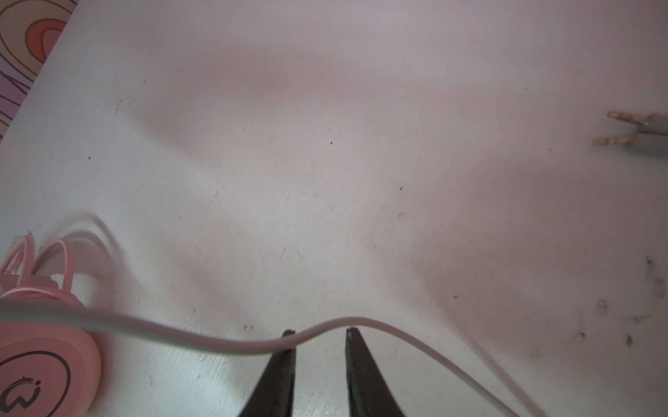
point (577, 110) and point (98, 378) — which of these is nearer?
point (577, 110)

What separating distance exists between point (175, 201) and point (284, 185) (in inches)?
4.86

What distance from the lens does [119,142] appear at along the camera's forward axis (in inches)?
10.96

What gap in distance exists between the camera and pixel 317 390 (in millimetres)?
152

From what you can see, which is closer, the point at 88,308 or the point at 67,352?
the point at 67,352

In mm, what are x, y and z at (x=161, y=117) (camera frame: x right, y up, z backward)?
(-201, 99, -262)

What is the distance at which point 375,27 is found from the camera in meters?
0.199

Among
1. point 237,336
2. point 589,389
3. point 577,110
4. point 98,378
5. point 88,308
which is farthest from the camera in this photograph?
point 88,308

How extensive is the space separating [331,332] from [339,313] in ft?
0.043

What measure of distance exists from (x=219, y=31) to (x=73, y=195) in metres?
0.273

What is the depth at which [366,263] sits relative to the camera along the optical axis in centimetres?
15.9

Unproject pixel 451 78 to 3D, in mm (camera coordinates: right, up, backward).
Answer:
(82, 85, -169)

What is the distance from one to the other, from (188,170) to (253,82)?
10.7cm

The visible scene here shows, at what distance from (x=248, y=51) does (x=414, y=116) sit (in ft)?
0.615

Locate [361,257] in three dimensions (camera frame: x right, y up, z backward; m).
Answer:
(0.018, -0.031, -0.161)

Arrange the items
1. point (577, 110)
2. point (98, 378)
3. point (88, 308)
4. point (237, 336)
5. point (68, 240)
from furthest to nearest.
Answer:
point (68, 240) > point (88, 308) > point (98, 378) > point (237, 336) > point (577, 110)

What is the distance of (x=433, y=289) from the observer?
0.145 metres

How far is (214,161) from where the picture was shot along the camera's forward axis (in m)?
0.222

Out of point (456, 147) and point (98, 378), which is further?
point (98, 378)

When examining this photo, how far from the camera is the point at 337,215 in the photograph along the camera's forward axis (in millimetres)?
173

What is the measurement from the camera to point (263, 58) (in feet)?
0.761

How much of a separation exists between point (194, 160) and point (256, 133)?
0.075 meters

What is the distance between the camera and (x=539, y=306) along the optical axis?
0.129 meters
